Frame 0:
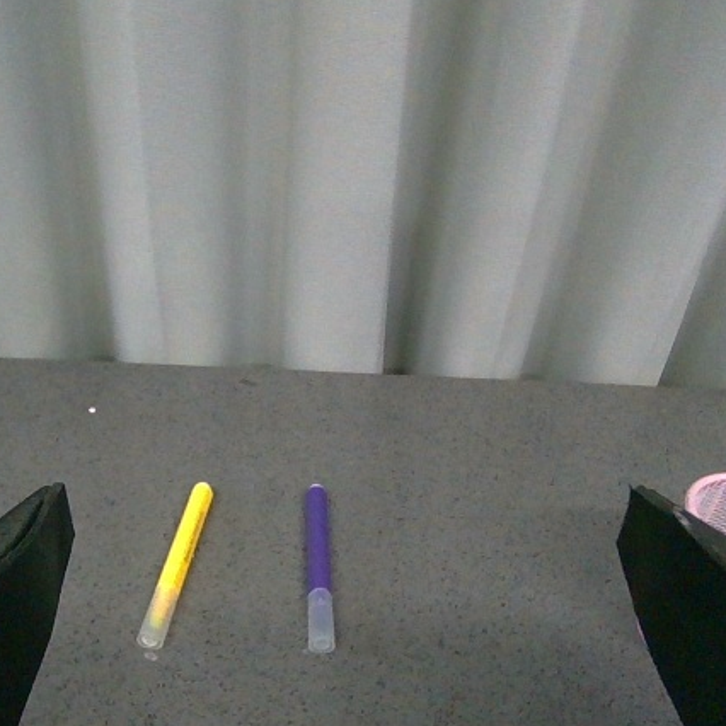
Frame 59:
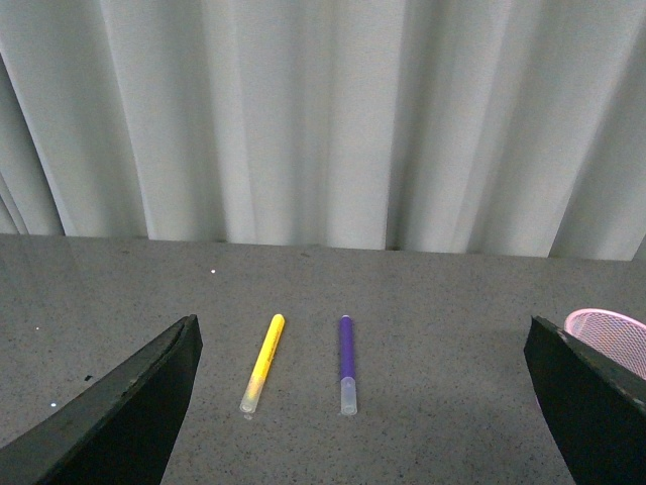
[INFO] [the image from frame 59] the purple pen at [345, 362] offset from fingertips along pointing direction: 9.5 inches
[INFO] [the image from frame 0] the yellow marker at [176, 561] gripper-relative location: left by 2.9 inches, down by 10.0 inches, forward by 9.4 inches
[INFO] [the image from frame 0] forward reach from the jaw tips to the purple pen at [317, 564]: 9.4 inches
